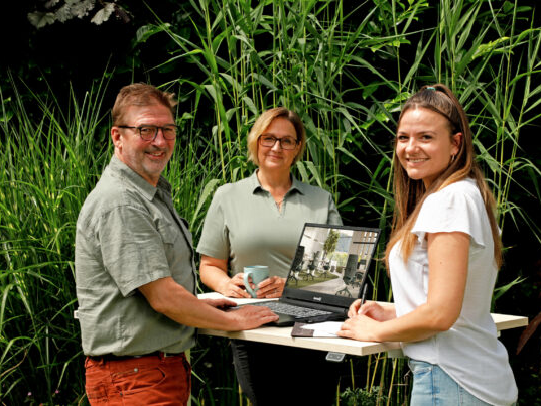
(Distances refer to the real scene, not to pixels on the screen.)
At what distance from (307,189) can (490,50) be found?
39.3 inches

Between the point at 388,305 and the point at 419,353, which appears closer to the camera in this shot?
the point at 419,353

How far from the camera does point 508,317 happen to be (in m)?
2.36

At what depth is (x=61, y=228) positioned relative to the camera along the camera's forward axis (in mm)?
3061

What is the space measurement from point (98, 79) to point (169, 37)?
565 mm

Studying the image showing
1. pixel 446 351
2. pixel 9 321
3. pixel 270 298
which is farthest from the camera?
pixel 9 321

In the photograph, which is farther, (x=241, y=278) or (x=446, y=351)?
(x=241, y=278)

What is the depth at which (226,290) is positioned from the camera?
281 cm

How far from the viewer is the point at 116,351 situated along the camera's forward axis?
6.68 feet

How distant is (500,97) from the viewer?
117 inches

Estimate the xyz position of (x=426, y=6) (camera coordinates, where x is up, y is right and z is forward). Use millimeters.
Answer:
(935, 743, 3354)

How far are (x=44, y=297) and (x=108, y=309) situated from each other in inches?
50.5

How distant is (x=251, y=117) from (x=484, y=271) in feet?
6.39

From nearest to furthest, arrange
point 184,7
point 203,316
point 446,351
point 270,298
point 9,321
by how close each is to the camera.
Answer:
1. point 446,351
2. point 203,316
3. point 270,298
4. point 9,321
5. point 184,7

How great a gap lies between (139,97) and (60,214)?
1.30 metres

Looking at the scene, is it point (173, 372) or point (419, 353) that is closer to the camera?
point (419, 353)

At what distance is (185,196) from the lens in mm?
3487

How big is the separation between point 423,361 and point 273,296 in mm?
985

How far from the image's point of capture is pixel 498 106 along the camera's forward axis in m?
2.98

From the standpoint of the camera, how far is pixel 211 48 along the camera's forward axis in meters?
3.11

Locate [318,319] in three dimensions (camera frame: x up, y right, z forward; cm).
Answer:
(-37, 15, 224)

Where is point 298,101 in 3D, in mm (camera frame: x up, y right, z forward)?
(451, 125, 3117)

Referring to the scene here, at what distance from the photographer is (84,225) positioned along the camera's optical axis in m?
2.07
